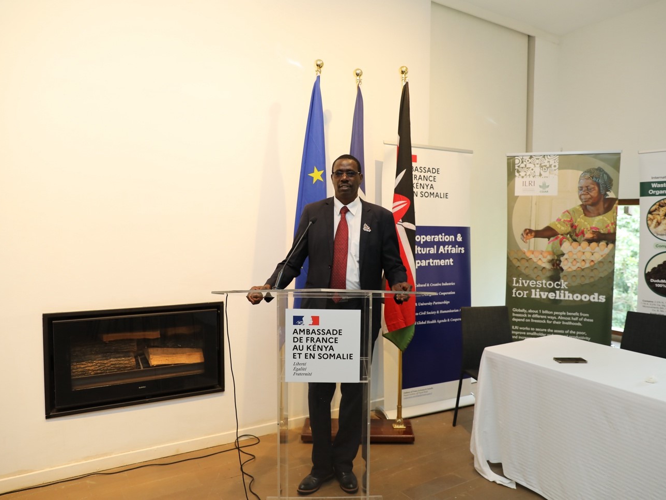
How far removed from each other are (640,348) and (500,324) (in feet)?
3.05

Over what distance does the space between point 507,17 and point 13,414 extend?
5174 mm

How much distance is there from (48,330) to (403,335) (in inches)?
89.0

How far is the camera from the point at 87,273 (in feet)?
9.28

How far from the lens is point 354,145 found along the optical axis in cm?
350

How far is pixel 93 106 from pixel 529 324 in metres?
3.71

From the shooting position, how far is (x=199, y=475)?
2773mm

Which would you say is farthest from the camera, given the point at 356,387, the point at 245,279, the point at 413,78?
the point at 413,78

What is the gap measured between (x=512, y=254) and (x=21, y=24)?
12.5ft

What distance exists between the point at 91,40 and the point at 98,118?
1.48 ft

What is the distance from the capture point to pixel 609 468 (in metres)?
2.03

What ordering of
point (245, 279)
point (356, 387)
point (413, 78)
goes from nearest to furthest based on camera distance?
point (356, 387) < point (245, 279) < point (413, 78)

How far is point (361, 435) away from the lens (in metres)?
2.10

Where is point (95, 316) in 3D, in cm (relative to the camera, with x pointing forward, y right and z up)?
(285, -144, -40)

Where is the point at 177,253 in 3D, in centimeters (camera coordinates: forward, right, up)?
(307, -102, -2)

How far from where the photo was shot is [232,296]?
3266mm

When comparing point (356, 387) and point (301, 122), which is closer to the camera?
point (356, 387)

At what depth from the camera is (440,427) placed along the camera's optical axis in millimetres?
3443

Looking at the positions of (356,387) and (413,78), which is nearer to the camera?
(356,387)

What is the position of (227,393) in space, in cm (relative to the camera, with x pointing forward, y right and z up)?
(324, -73, -100)

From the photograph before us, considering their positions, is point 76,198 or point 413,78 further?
point 413,78

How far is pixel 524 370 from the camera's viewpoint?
8.21 ft

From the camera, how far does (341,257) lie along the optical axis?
8.44 ft
